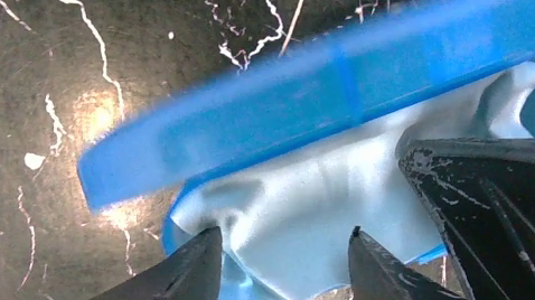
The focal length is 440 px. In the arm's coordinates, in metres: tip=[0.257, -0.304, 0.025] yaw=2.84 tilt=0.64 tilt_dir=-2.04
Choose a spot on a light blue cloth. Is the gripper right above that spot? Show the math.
Light blue cloth: at (310, 193)
Spot straight below the gripper: (280, 232)
Gap right in the image ≈ 0.010 m
Gap up in the image ≈ 0.015 m
Image right, in the arm's axes = (cos(yaw), sin(yaw)) = (cos(2.84), sin(2.84)) = (-0.955, 0.297)
Image up, in the arm's axes = (-sin(yaw), cos(yaw)) = (-0.297, -0.955)
Move = gap right × image right + gap up × image up = 0.010 × (-0.955, 0.297) + 0.015 × (-0.297, -0.955) = (-0.014, -0.011) m
New position = tip + move = (0.257, -0.304) + (-0.014, -0.011) = (0.243, -0.315) m
Length of the move = √((-0.014)² + (-0.011)²) = 0.018 m
Lined up (within 0.02 m)? 0.018 < 0.02, so yes
